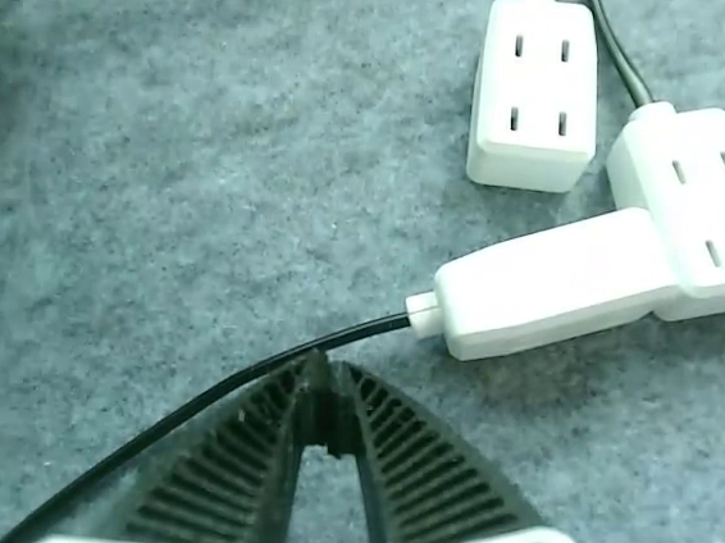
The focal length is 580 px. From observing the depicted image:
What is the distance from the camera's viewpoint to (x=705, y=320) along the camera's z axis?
0.144 metres

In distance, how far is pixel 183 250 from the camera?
0.159 meters

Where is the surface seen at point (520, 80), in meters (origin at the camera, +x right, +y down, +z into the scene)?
(0.040, -0.049, 0.146)

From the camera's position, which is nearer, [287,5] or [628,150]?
[628,150]

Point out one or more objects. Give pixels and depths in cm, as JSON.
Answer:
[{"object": "seated plug", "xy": [547, 287], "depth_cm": 12.3}]

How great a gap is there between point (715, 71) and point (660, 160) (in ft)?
0.175

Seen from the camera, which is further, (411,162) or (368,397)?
(411,162)

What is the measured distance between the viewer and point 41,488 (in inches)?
5.63

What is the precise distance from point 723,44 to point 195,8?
16.2 cm

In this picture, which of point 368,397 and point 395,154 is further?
point 395,154

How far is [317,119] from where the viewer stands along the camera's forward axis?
6.67 inches

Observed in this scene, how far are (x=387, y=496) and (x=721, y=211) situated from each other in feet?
0.330

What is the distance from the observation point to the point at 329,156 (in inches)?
6.51

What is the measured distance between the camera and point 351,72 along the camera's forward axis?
0.174 metres

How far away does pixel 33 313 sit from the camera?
0.157 metres

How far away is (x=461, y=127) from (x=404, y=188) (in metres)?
0.026

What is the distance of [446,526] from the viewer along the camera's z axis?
0.080m

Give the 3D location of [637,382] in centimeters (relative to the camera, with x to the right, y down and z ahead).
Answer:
(6.7, 2.7, 14.0)
